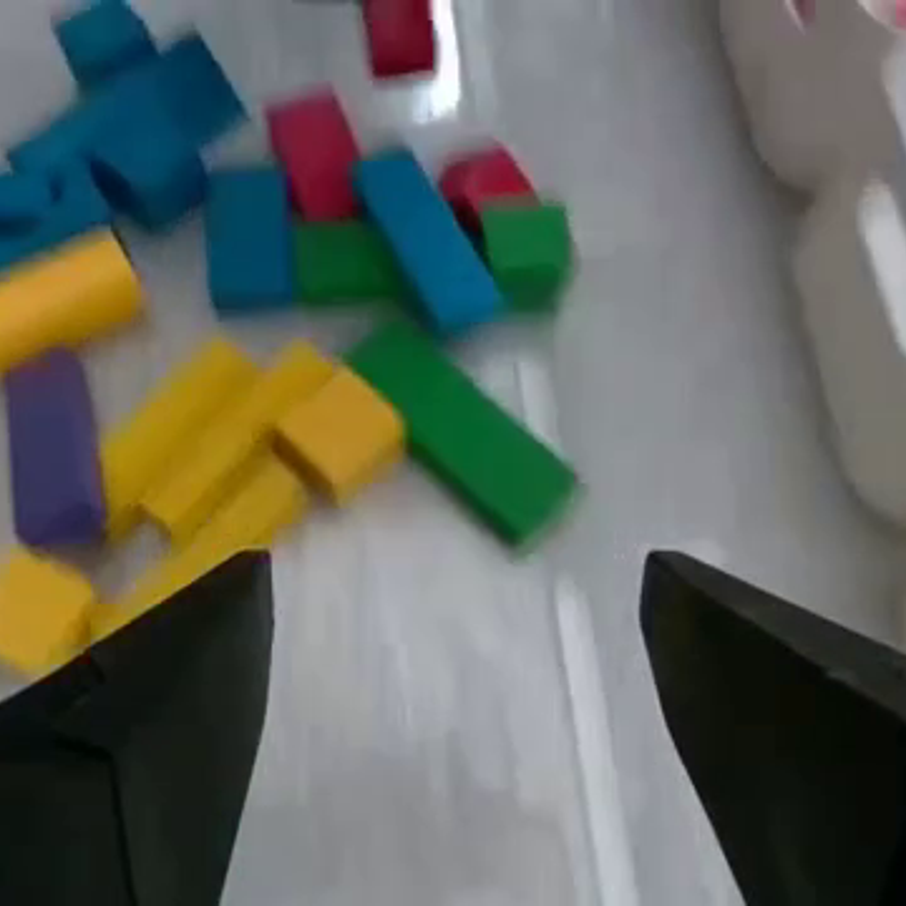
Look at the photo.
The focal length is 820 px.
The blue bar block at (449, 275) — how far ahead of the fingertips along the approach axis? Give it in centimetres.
Still 18.3cm.

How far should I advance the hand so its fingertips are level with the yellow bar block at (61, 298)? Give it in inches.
Approximately 7.0in.

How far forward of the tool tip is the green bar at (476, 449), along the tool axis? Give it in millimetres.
153mm in the pointing direction.

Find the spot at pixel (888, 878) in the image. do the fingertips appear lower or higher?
In the image, the fingertips appear higher than the spot at pixel (888, 878).

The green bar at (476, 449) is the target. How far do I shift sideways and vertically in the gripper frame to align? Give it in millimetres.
The gripper should go 23mm to the right and 37mm down.

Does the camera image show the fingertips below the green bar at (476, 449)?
Yes.

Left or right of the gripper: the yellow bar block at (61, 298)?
Left.

